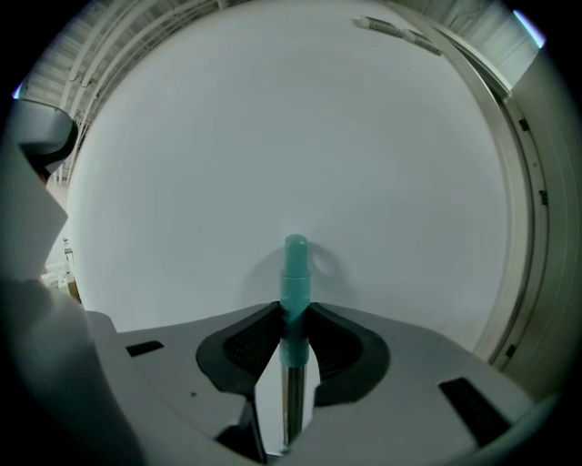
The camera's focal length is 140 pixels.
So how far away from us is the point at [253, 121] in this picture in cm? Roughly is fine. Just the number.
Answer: 12
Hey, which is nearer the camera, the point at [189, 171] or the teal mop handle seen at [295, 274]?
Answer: teal mop handle seen at [295, 274]
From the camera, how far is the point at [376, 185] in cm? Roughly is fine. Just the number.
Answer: 11
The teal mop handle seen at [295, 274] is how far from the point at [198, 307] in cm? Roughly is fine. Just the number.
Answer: 12
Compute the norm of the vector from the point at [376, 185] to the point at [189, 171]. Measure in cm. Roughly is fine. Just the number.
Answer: 19
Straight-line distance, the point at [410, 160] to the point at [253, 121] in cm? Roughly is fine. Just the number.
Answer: 17
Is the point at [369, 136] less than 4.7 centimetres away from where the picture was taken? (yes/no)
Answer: no
